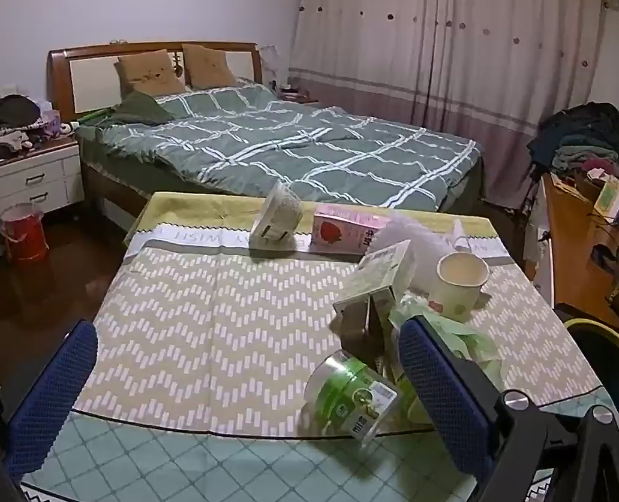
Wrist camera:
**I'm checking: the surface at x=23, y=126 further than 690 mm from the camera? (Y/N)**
Y

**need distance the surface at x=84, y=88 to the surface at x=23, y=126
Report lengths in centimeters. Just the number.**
58

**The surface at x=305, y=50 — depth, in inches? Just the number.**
133

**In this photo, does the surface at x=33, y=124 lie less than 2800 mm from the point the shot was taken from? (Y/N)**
Y

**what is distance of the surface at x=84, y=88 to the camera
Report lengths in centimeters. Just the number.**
183

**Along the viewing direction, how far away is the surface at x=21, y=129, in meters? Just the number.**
1.39

